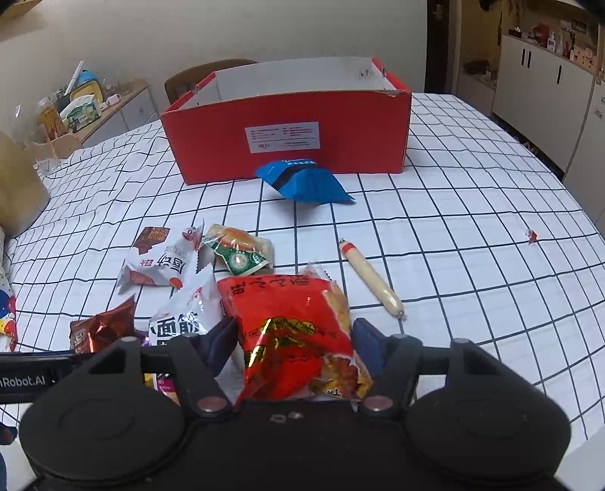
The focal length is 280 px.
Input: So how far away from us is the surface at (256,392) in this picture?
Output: 11.3 centimeters
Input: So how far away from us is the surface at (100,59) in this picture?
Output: 77.8 centimeters
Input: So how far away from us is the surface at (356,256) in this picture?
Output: 22.4 centimeters
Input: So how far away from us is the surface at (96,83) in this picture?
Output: 73.4 centimeters
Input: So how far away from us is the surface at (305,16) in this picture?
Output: 81.0 centimeters
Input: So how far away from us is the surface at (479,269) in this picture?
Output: 21.1 centimeters
